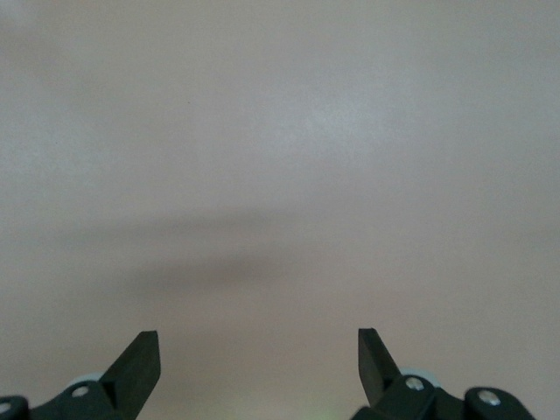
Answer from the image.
What distance is the point at column 38, row 152 from the camera at?
0.594 m
the camera and the point at column 289, row 108 less than 1.2 m apart? Write 1 for yes and 0 for no.
1
please estimate depth for the point at column 237, row 121
0.590 m
Say the depth of the point at column 510, row 88.
0.585 m
